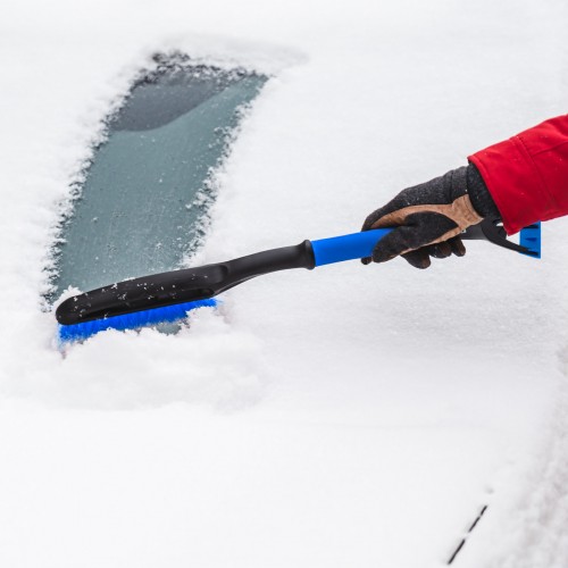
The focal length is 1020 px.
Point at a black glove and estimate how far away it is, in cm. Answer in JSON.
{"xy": [432, 217], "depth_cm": 120.6}
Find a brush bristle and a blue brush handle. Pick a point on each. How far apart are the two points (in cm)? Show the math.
Brush bristle: pixel (131, 320), depth: about 126.7 cm
Blue brush handle: pixel (347, 247), depth: about 121.6 cm
Gap in the image plane: about 28.1 cm
Depth gap = 126.7 - 121.6 = 5.1 cm
Distance = sqrt(gap in the image plane^2 + depth gap^2) = sqrt(28.1^2 + 5.1^2) = 28.6 cm
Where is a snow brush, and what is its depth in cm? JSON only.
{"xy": [226, 275], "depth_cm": 123.8}
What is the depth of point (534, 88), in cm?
148.4
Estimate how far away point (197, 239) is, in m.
1.341
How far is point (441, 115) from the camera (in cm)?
145.7
